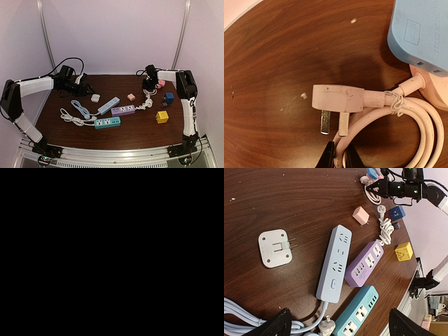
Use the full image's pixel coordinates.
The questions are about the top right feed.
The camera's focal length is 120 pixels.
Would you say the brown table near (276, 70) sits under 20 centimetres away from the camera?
yes
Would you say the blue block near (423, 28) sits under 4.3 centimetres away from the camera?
no
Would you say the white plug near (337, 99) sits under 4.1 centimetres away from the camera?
no
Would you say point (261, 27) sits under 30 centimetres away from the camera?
yes
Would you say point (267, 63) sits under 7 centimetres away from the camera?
no
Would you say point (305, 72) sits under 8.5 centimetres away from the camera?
no
